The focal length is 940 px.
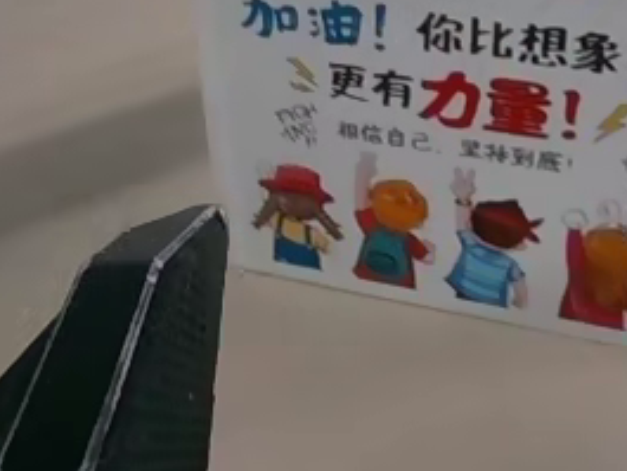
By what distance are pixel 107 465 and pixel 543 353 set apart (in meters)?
0.26

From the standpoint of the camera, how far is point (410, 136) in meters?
0.28

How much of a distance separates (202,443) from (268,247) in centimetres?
24.6

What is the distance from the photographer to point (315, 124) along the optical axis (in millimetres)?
292

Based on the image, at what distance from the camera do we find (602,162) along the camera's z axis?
265mm

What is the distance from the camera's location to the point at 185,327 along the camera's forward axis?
8.5 cm

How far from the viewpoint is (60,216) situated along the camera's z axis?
1.234 feet

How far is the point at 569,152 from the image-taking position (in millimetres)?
268

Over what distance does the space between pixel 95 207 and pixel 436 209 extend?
0.500ft

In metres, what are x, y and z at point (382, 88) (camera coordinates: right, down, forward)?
(0.020, -0.044, 0.276)

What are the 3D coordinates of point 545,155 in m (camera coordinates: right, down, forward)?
(0.068, -0.024, 0.271)

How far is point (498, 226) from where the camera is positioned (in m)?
0.29

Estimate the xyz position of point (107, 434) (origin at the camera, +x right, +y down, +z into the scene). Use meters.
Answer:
(-0.014, 0.013, 0.066)

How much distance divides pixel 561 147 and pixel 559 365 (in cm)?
7.8

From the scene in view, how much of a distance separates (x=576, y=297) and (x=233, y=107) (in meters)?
0.12

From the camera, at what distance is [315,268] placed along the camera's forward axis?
0.33 meters

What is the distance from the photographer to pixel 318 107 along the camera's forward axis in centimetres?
28.8
